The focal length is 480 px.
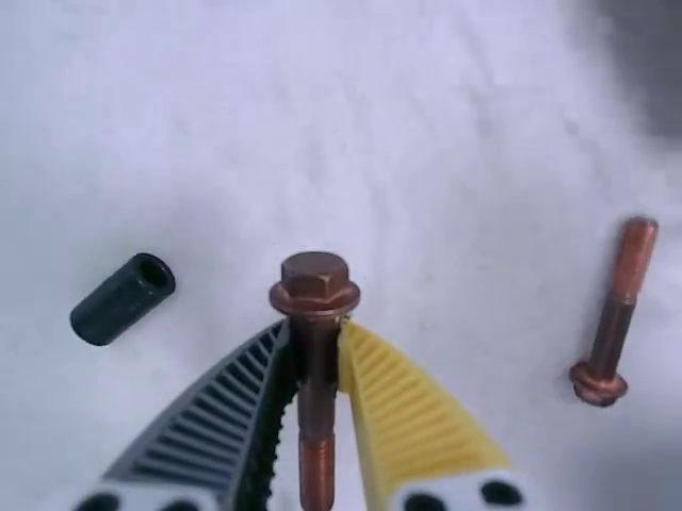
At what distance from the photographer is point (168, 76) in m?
0.165

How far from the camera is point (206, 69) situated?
0.164 m

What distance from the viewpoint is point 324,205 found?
180mm

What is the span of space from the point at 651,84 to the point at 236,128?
142 millimetres

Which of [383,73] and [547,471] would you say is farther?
[547,471]

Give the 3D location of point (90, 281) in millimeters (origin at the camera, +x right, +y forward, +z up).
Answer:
(-103, 196, -10)

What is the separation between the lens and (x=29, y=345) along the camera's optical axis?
21.0 centimetres

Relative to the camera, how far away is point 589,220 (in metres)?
0.178

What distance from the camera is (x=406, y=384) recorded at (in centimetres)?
10.5

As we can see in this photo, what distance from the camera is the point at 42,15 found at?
0.160 m

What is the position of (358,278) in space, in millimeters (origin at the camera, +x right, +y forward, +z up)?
(6, 190, -8)

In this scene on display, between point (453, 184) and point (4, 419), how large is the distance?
231 mm

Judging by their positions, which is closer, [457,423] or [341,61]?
[457,423]

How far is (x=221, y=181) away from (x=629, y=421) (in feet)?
0.651

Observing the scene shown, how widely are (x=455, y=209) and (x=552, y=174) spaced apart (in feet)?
0.117

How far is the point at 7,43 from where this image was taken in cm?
16.4

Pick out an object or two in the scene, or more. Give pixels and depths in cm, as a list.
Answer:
- bolt (313, 284): 11.7 cm

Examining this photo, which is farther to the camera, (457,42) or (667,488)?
(667,488)
